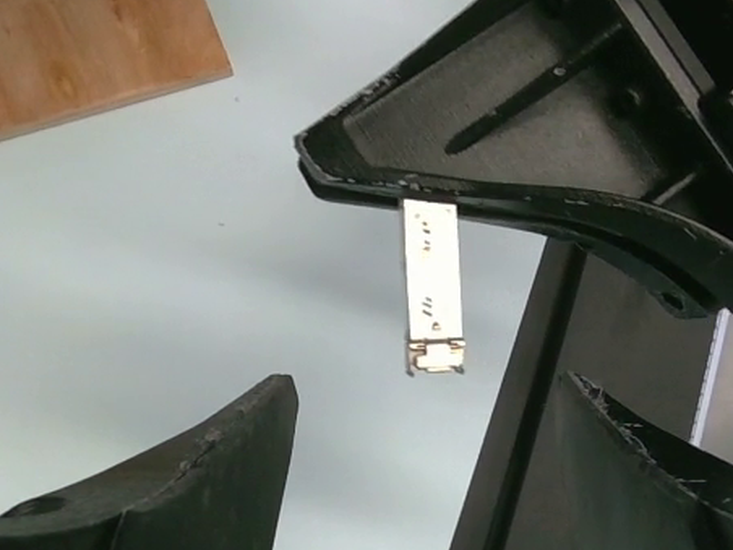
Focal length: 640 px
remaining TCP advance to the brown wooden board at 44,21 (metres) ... 0.34
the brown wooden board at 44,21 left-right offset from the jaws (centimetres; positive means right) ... -26
